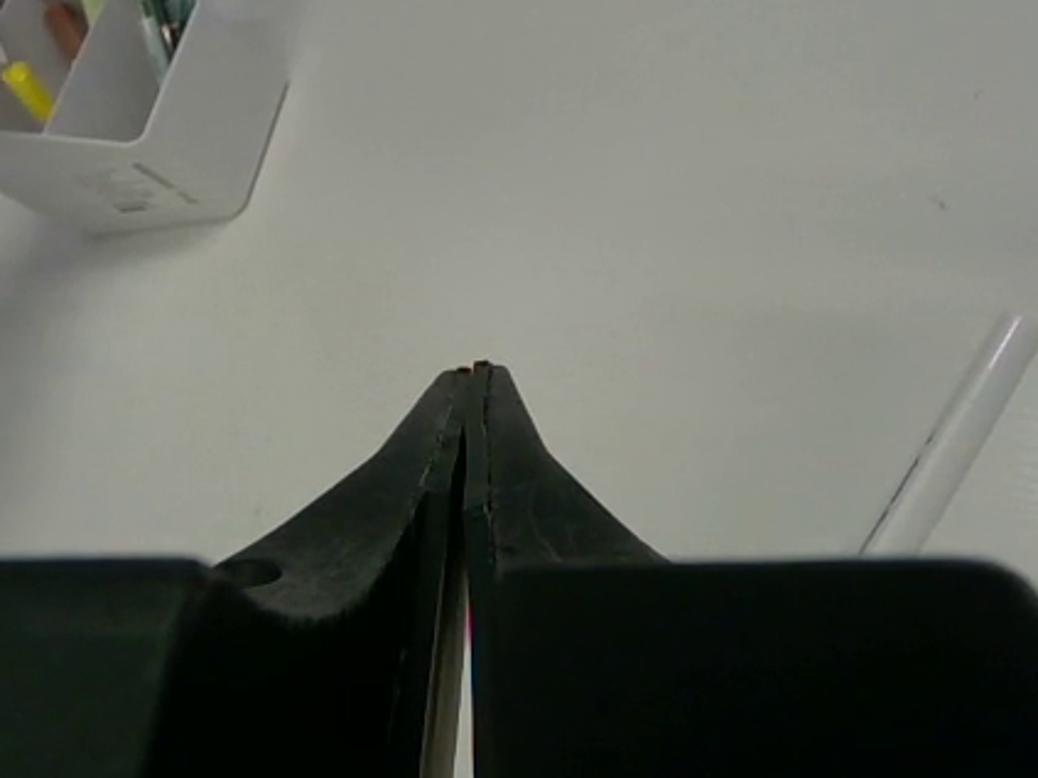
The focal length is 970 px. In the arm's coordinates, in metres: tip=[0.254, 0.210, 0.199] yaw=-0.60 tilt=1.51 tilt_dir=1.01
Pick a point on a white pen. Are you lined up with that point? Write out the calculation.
White pen: pixel (953, 435)
Spot straight below the gripper: (809, 642)
Error right in the image ≈ 0.052 m
Error up in the image ≈ 0.048 m
Image right, in the arm's axes = (cos(yaw), sin(yaw)) = (cos(-0.60), sin(-0.60)) = (0.825, -0.565)
Image up, in the arm's axes = (-sin(yaw), cos(yaw)) = (0.565, 0.825)
Move = error right × image right + error up × image up = 0.052 × (0.825, -0.565) + 0.048 × (0.565, 0.825) = (0.070, 0.010) m
Goal = tip + move = (0.254, 0.210) + (0.070, 0.010) = (0.324, 0.220) m
Distance to move = √(0.070² + 0.010²) = 0.071 m
Lined up (within 0.02 m)? 0.071 ≥ 0.02, so no
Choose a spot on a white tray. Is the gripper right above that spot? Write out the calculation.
White tray: pixel (185, 160)
Spot straight below the gripper: (809, 642)
Error right in the image ≈ -0.242 m
Error up in the image ≈ 0.246 m
Image right, in the arm's axes = (cos(yaw), sin(yaw)) = (cos(-0.60), sin(-0.60)) = (0.825, -0.565)
Image up, in the arm's axes = (-sin(yaw), cos(yaw)) = (0.565, 0.825)
Move = error right × image right + error up × image up = -0.242 × (0.825, -0.565) + 0.246 × (0.565, 0.825) = (-0.061, 0.340) m
Goal = tip + move = (0.254, 0.210) + (-0.061, 0.340) = (0.193, 0.550) m
Distance to move = √((-0.061)² + 0.340²) = 0.345 m
Lined up (within 0.02 m)? 0.345 ≥ 0.02, so no
